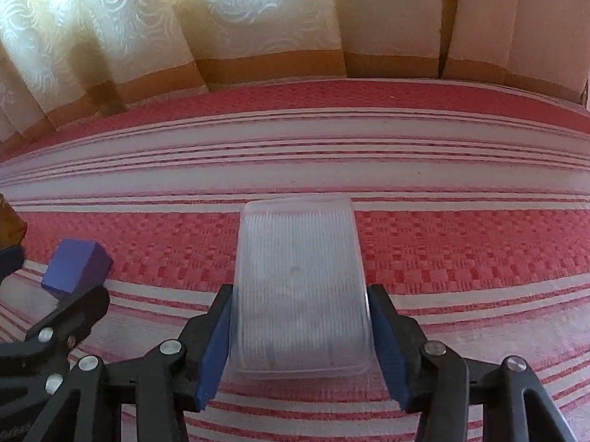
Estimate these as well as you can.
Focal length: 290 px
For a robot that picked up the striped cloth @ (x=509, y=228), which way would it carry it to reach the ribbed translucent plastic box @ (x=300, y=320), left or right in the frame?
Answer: Left
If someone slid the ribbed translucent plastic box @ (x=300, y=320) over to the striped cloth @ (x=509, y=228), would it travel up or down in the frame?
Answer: Up
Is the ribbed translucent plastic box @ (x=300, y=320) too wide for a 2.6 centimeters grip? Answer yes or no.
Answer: Yes
